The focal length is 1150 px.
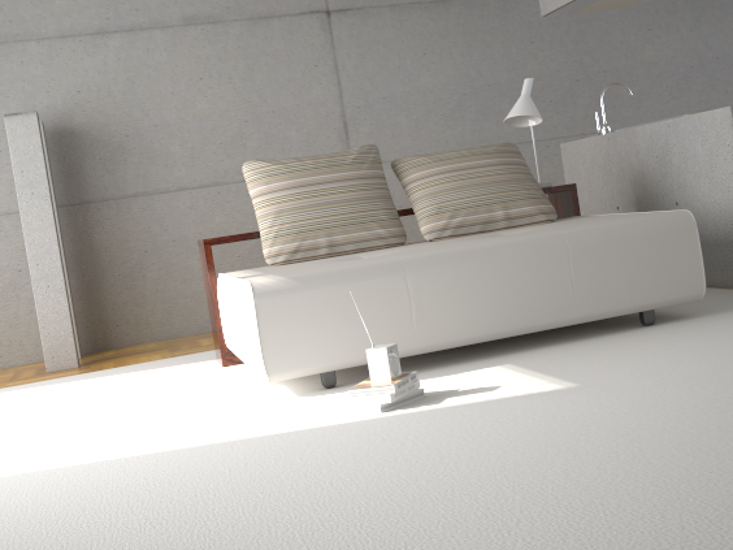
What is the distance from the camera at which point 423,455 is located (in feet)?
11.4

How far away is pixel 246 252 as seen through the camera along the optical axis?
8.90 metres

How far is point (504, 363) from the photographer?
16.4 ft

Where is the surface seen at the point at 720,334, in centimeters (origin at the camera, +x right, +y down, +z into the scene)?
(151, 26, 479)

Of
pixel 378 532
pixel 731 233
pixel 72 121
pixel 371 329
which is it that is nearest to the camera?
pixel 378 532

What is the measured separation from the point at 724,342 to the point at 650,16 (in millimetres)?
5643

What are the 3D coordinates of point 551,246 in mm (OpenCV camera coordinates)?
(846, -130, 5196)

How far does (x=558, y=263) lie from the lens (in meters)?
5.20

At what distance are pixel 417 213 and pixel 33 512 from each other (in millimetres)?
3265

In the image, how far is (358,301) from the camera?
197 inches

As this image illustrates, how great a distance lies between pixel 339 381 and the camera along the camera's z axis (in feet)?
17.2

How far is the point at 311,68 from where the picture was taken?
353 inches

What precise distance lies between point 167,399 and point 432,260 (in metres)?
1.47

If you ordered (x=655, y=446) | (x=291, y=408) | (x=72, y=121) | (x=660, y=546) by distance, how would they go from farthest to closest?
(x=72, y=121)
(x=291, y=408)
(x=655, y=446)
(x=660, y=546)

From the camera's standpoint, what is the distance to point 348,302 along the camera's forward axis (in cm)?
500

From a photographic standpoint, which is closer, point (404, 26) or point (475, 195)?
point (475, 195)

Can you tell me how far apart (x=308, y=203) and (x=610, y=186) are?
2.43 metres

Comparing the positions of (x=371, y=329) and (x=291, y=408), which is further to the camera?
(x=371, y=329)

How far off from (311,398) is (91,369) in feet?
9.78

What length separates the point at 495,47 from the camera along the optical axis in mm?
9274

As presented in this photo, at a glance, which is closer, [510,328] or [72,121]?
[510,328]

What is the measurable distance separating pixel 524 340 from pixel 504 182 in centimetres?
120

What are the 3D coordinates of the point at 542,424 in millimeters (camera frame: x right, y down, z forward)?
(558, 474, 3618)
